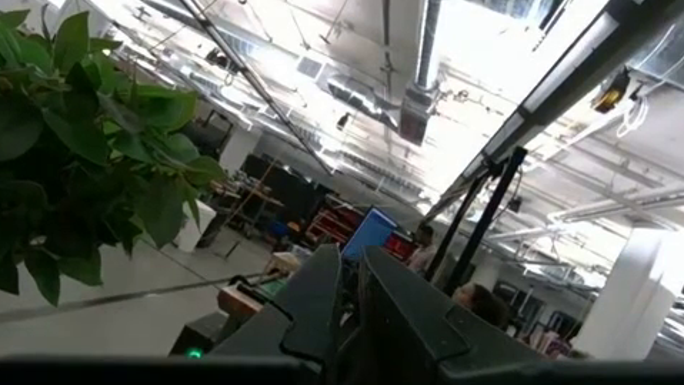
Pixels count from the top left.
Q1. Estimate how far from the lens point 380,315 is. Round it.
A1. Around 8 centimetres.

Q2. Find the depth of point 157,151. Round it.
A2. Roughly 25 centimetres.

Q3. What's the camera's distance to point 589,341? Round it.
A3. Estimated at 458 centimetres.

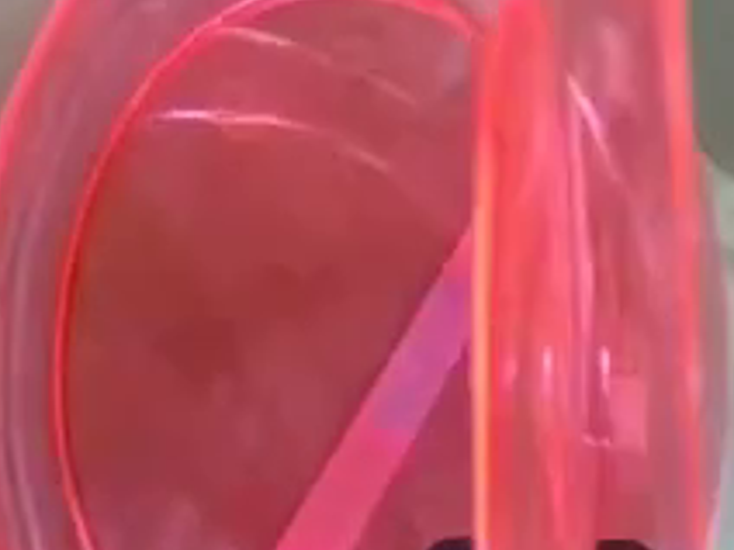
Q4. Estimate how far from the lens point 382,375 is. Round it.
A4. Around 17 centimetres.

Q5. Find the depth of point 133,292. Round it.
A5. Roughly 15 centimetres.

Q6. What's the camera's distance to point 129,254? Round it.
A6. Estimated at 15 centimetres.

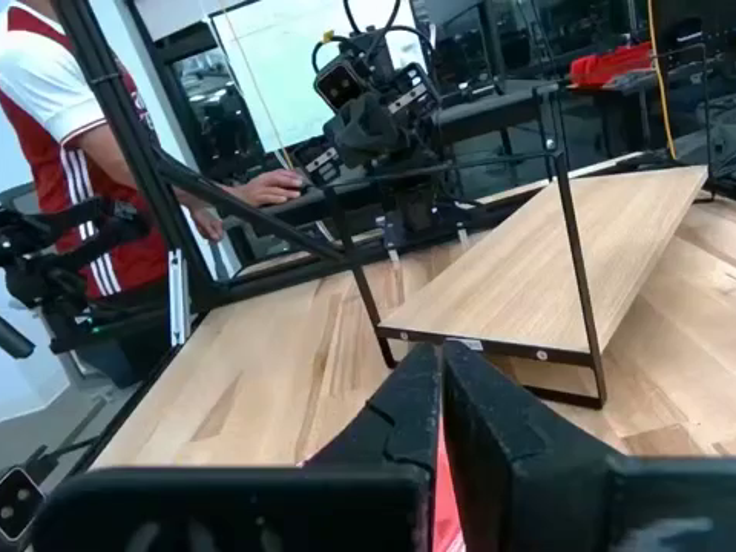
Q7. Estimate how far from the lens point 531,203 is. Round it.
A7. Around 65 centimetres.

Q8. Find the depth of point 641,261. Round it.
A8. Roughly 41 centimetres.

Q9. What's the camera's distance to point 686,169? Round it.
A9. Estimated at 58 centimetres.

